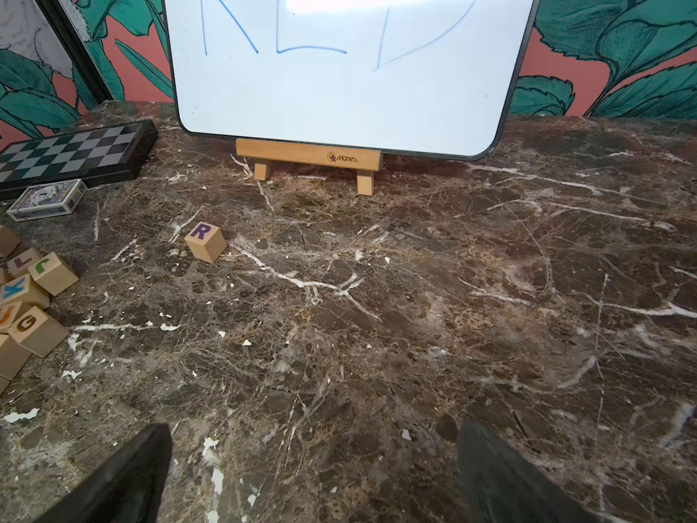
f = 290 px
> Is the letter block at pixel (207, 242) narrow enough for fingers limited to a 5 cm opening? Reply YES or NO.
YES
> To place the letter block at pixel (207, 242) at the wooden easel, would a person move it down or up in the picture?
up
> Identify the direction, left or right, in which the letter block at pixel (207, 242) must move to be horizontally centred in the picture.
right
